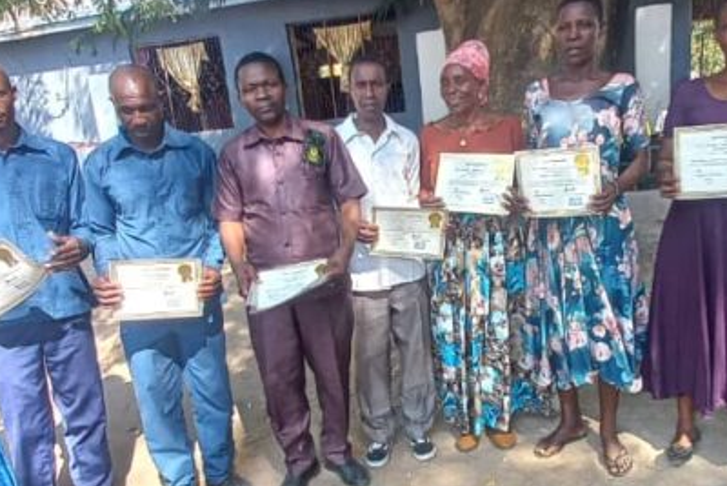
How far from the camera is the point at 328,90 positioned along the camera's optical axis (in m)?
11.3

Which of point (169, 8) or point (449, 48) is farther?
point (169, 8)

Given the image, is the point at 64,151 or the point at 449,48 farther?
the point at 449,48

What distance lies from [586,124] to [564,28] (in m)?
0.40

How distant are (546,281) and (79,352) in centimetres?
202

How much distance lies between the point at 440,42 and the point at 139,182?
7.70 meters

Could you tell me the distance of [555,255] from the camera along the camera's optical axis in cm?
308

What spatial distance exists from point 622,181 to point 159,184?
1.91 m

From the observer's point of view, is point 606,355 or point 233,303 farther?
point 233,303

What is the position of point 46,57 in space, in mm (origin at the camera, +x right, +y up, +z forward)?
(-5633, 3288, 13069)

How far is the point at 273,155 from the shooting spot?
3030 millimetres

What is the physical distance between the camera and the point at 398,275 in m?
3.28

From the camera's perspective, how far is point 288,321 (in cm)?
314

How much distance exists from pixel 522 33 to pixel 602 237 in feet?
6.03

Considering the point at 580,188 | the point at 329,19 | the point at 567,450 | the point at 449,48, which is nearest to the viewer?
the point at 580,188

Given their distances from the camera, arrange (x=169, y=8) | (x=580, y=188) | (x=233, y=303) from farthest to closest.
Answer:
(x=169, y=8)
(x=233, y=303)
(x=580, y=188)

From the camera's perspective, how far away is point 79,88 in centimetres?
1296

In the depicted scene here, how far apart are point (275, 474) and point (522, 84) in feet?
8.70

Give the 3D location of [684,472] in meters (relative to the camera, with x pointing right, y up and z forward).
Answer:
(1.44, -1.03, 3.12)

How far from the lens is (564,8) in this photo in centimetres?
289

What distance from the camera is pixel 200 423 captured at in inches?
129

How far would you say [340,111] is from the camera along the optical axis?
11426mm

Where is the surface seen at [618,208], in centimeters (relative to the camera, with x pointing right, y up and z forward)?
(109, 15, 301)
